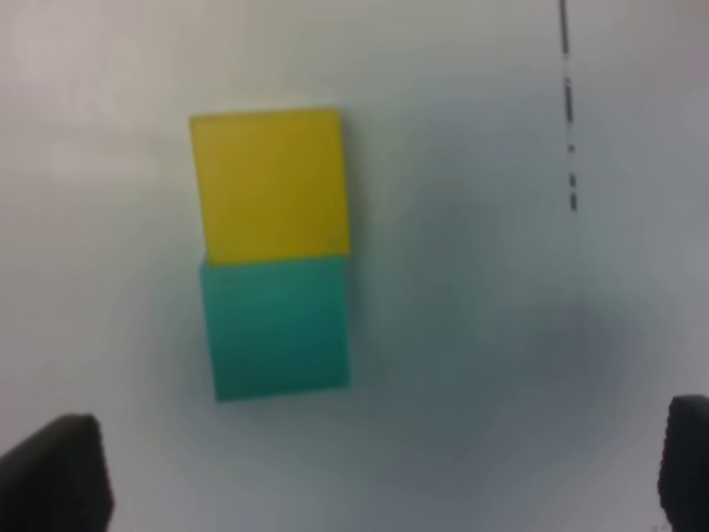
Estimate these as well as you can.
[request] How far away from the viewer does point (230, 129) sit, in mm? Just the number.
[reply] 186
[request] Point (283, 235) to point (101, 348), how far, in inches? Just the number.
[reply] 3.1
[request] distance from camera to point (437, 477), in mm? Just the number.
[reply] 252
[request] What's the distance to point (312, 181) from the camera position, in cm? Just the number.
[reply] 19.3
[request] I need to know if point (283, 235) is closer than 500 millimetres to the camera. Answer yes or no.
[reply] Yes
